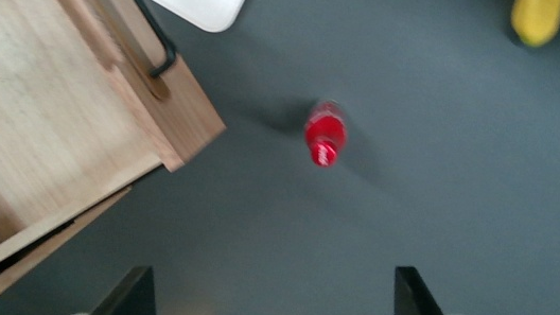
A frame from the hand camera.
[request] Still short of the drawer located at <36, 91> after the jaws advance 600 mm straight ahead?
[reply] No
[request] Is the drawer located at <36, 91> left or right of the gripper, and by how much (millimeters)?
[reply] Left: 263 mm
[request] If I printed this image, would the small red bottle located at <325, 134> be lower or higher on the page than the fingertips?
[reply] Higher
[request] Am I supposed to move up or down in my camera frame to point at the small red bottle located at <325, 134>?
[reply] Up
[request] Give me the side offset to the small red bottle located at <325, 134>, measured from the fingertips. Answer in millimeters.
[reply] Right: 42 mm
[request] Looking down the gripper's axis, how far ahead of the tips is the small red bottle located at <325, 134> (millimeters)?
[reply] About 326 mm
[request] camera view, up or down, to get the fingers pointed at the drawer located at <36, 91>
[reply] Up
